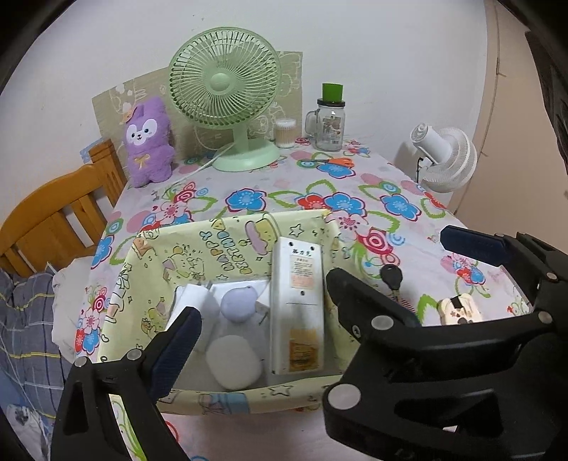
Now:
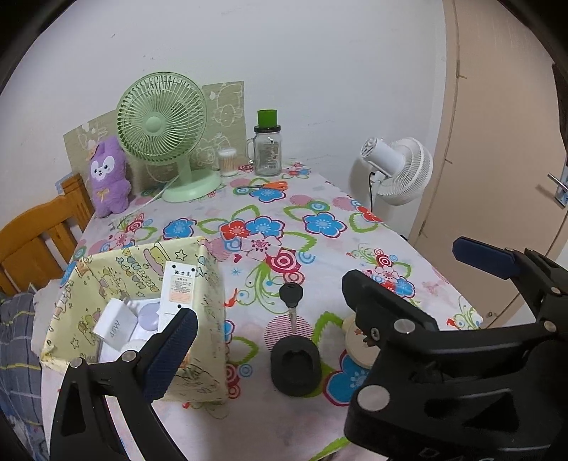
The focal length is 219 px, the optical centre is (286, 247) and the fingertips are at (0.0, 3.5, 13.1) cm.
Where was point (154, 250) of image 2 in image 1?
[261, 223]
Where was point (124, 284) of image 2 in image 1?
[203, 266]
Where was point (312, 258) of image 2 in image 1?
[402, 240]
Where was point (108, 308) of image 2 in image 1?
[185, 296]
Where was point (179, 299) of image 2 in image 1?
[301, 284]
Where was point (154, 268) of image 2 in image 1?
[256, 246]
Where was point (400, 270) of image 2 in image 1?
[471, 258]
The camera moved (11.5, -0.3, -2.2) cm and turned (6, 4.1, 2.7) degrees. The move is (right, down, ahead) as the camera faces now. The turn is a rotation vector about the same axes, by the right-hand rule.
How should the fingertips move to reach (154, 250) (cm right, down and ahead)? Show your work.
In image 1: (261, 223)
Lens distortion: too large to triangulate
Depth by eye ≈ 21.9 cm
Right of the camera ≈ -15.2 cm
Down from the camera ≈ 0.3 cm
Offset = (right, down, depth) - fingertips = (-15.2, 0.3, 21.9) - (0.0, 3.5, 13.1) = (-15.2, -3.2, 8.8) cm
If I closed now, would that point be between the fingertips? no
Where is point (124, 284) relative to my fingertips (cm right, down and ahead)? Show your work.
In image 1: (203, 266)
Lens distortion: too large to triangulate
Depth by eye ≈ 23.2 cm
Right of the camera ≈ -21.7 cm
Down from the camera ≈ 5.0 cm
Offset = (right, down, depth) - fingertips = (-21.7, 5.0, 23.2) - (0.0, 3.5, 13.1) = (-21.7, 1.5, 10.1) cm
If I closed now, would that point be between the fingertips? no
